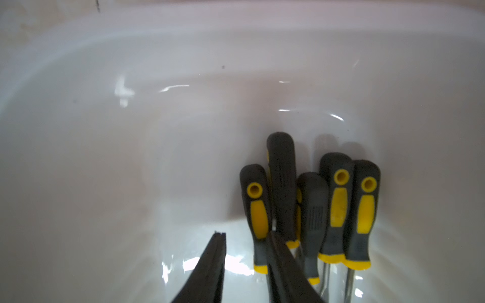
What distance separates the files near (339, 204) from the camera in mm? Number only.
97
Does the files near (339, 204) sit on the left-hand side of the gripper in this picture?
No
